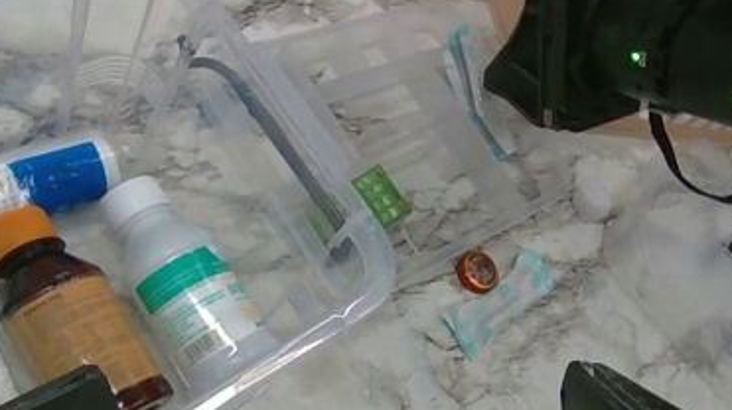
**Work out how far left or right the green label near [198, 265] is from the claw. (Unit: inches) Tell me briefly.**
It comes to 3 inches to the left.

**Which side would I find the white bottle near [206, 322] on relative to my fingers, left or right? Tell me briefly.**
I'd say left.

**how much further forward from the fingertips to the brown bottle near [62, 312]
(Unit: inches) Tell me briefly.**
Approx. 4 inches.

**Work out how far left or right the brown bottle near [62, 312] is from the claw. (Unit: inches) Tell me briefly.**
About 4 inches to the left, I think.

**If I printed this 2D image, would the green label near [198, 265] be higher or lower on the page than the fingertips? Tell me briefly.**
The green label near [198, 265] is higher in the 2D image.

